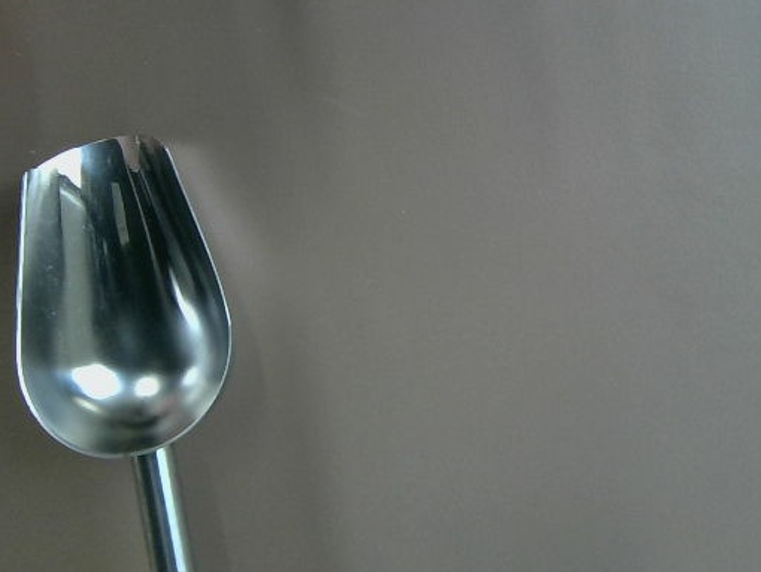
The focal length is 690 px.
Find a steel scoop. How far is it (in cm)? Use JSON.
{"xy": [118, 327], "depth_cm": 32.1}
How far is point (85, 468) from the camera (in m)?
0.353
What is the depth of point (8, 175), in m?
0.341
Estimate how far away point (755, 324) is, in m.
0.359
